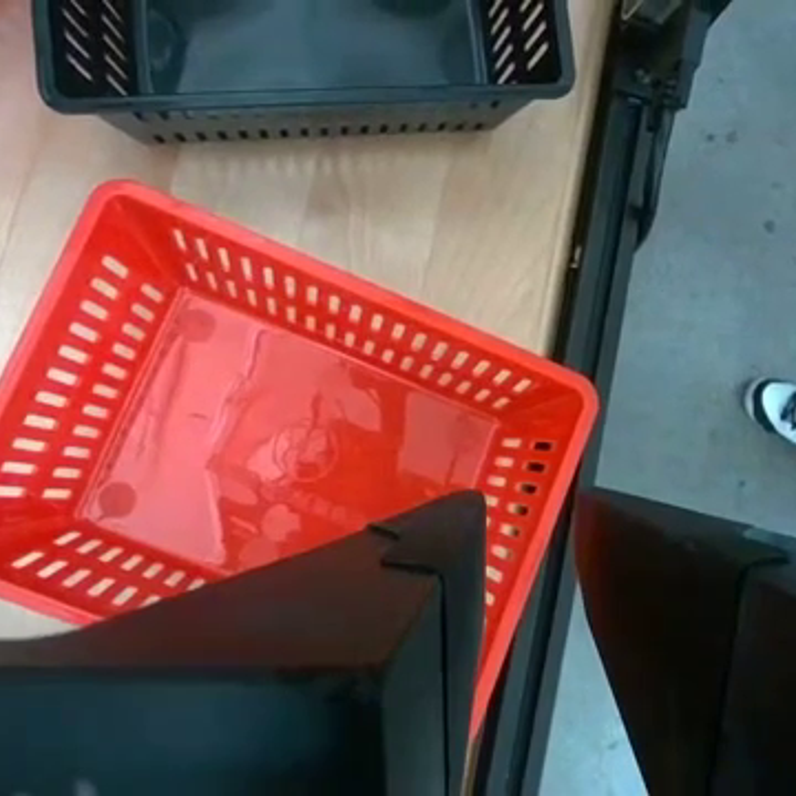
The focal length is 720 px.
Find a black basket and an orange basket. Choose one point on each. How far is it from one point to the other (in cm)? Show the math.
Black basket: at (197, 69), depth: about 26.3 cm
Orange basket: at (242, 405), depth: about 25.5 cm
Difference in the image plane: about 12.6 cm
Depth difference = 26.3 - 25.5 = 0.8 cm
Straight-line distance = sqrt(difference in the image plane^2 + depth difference^2) = sqrt(12.6^2 + 0.8^2) = 12.6 cm
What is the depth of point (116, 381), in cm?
23.8
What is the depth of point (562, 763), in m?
1.06
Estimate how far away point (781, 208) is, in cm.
119.8
